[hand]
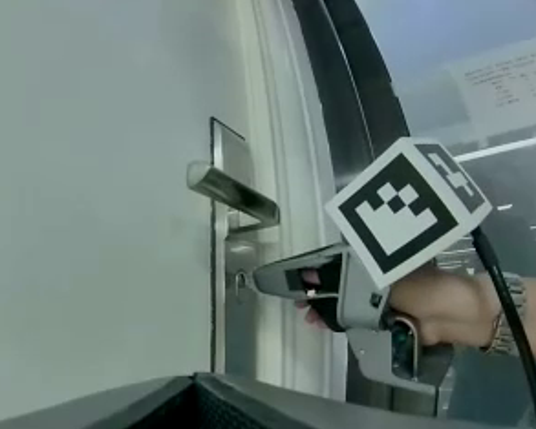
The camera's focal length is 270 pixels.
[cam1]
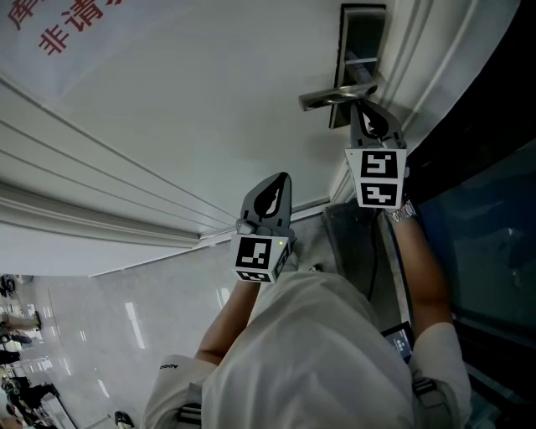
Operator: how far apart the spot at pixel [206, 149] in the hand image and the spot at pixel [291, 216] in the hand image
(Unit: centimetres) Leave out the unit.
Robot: 14.8
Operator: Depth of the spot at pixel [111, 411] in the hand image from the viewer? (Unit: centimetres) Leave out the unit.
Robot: 5.9
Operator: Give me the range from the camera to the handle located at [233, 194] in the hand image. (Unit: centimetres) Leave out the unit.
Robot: 22.2
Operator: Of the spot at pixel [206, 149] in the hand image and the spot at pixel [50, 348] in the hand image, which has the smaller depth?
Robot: spot at pixel [50, 348] in the hand image
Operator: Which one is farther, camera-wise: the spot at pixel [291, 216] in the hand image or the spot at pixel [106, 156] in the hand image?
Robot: spot at pixel [291, 216] in the hand image
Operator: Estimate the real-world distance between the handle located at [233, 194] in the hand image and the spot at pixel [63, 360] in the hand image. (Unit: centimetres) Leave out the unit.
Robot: 17.5
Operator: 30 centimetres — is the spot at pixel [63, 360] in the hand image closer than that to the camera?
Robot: yep
